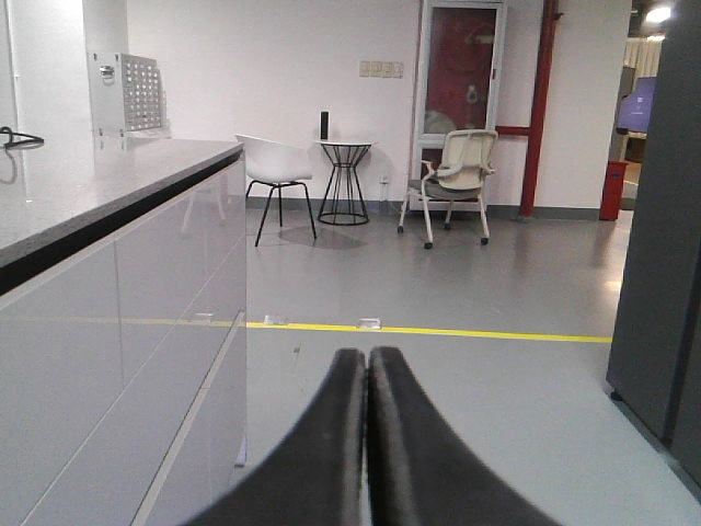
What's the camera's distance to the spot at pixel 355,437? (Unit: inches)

3.3in

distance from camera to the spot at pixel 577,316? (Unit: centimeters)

287.5cm

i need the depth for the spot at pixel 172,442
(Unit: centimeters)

88.3cm

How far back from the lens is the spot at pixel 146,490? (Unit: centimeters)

76.7cm

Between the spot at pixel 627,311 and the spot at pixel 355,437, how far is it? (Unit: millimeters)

2179mm

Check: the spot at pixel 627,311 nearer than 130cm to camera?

No

